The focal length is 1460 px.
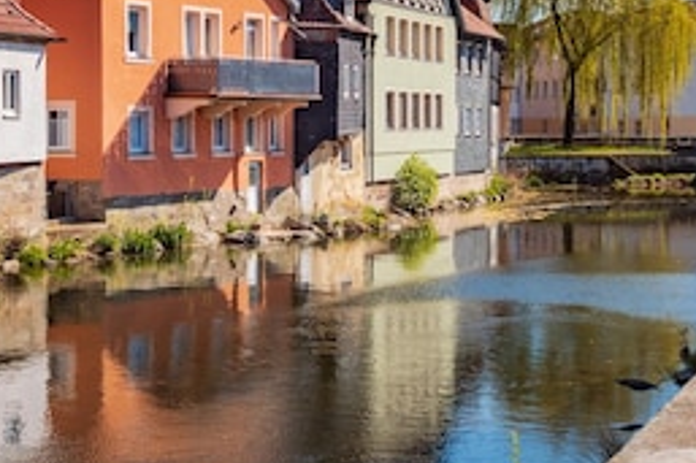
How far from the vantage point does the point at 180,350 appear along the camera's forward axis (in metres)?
20.4

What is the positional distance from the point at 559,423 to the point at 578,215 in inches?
1311

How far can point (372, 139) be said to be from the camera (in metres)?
46.1

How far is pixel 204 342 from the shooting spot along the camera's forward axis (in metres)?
21.1

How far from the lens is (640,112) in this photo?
224 ft

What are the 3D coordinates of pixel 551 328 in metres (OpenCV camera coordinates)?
(3.08, 1.47, 22.84)

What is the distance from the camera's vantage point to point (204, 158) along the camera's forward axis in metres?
37.6

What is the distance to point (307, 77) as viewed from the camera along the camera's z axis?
3939cm

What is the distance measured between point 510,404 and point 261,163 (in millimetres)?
24264

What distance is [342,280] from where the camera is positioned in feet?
96.4

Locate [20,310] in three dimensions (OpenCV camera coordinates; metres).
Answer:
(-5.47, 1.32, 24.10)

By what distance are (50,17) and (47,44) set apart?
7.27ft

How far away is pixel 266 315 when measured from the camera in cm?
2395

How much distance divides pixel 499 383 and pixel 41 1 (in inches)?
771

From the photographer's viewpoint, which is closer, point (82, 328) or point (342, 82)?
point (82, 328)

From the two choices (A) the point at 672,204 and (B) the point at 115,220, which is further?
(A) the point at 672,204

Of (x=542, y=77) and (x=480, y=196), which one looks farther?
(x=542, y=77)

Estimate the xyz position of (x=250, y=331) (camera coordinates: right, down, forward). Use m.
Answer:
(-1.48, 1.51, 22.14)

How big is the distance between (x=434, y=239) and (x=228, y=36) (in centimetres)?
769

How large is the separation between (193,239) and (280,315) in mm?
12120

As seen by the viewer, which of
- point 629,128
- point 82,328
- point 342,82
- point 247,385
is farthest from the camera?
point 629,128

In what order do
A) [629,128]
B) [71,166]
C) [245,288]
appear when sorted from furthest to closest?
[629,128] → [71,166] → [245,288]

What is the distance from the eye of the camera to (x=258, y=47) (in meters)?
40.4
